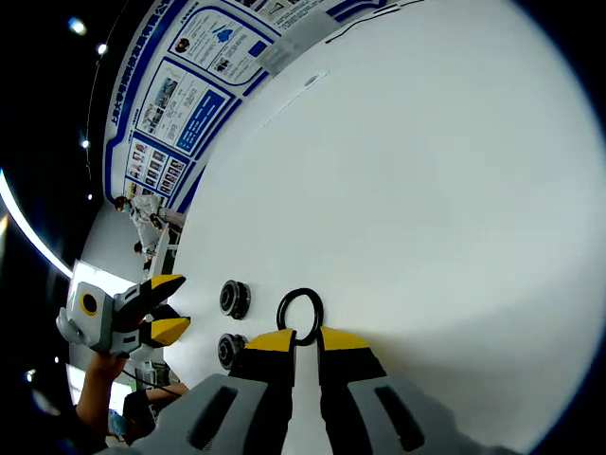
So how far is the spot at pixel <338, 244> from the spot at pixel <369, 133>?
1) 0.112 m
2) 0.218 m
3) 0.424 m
1

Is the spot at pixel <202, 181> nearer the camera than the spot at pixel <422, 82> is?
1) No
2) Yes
1

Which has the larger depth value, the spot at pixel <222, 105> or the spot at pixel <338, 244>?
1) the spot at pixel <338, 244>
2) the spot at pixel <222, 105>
2

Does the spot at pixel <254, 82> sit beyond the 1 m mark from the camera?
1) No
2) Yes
2

